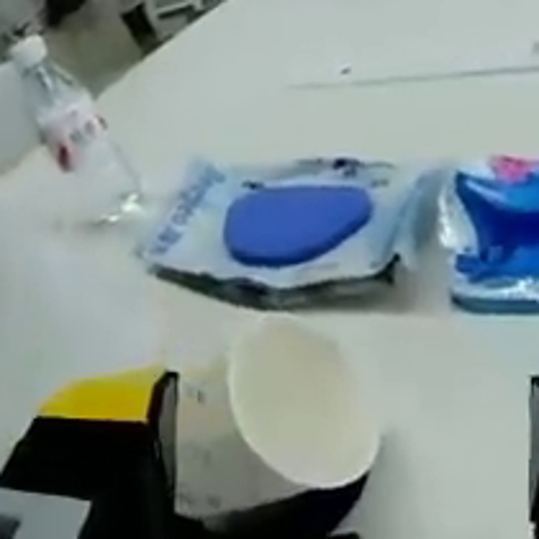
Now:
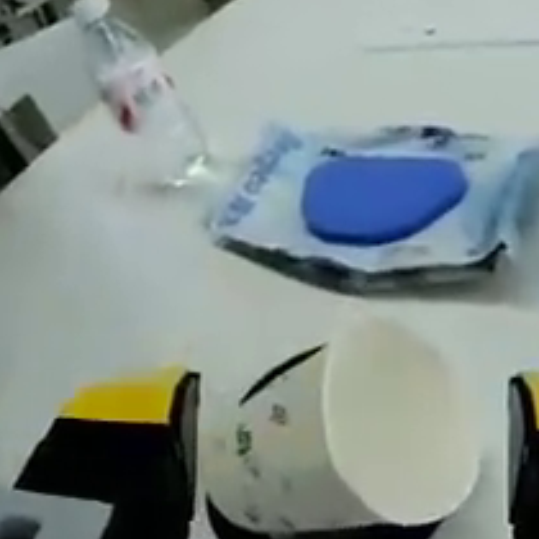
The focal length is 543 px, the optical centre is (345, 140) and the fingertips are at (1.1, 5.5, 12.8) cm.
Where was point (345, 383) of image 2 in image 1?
[249, 366]
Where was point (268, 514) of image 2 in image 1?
[198, 496]
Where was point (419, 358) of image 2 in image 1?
[317, 349]
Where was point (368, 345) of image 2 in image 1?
[269, 336]
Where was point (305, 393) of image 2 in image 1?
[216, 375]
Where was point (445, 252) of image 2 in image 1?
[351, 267]
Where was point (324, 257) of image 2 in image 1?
[245, 278]
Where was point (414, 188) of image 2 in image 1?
[325, 213]
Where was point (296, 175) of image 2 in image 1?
[219, 207]
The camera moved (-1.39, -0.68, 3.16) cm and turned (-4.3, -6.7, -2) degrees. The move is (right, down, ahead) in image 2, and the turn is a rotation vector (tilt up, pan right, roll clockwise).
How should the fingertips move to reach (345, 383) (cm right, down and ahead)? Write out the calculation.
Same point in image 1: (249, 366)
Lens distortion: significant, but it mostly cancels in the depth
With the camera's turn undone = (249, 366) rotated by (4.3, 6.7, 2) degrees = (308, 315)
Disparity in y = 315 - 383 = -68 px
Pixels from centre = 315 - 140 = 175 px
Depth = (focal length * move down - pixels from centre * move ahead) / disparity = (543 * (-0.68) - 175 * 3.16) / (-68) = (-369.24 - 553) / (-68) = -922.24 / (-68) = 13.6 cm
Right of the camera: about 0.0 cm
Down from the camera: about 6.6 cm
From the fingertips = (right, down, depth) - fingertips = (0.0, 6.6, 13.6) - (1.1, 5.5, 12.8) = (-1.1, 1.1, 0.8) cm
Would closing now pinch that exact spot? maybe
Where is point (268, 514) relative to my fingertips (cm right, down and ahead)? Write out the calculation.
Same point in image 1: (198, 496)
Lens distortion: significant, but it mostly cancels in the depth
With the camera's turn undone = (198, 496) rotated by (4.3, 6.7, 2) degrees = (258, 429)
Disparity in y = 429 - 514 = -85 px
Pixels from centre = 429 - 140 = 289 px
Depth = (focal length * move down - pixels from centre * move ahead) / disparity = (543 * (-0.68) - 289 * 3.16) / (-85) = (-369.24 - 913.24) / (-85) = -1282.48 / (-85) = 15.1 cm
Right of the camera: about -2.6 cm
Down from the camera: about 12.7 cm
From the fingertips = (right, down, depth) - fingertips = (-2.6, 12.7, 15.1) - (1.1, 5.5, 12.8) = (-3.7, 7.2, 2.3) cm
Would closing now pinch that exact spot? no
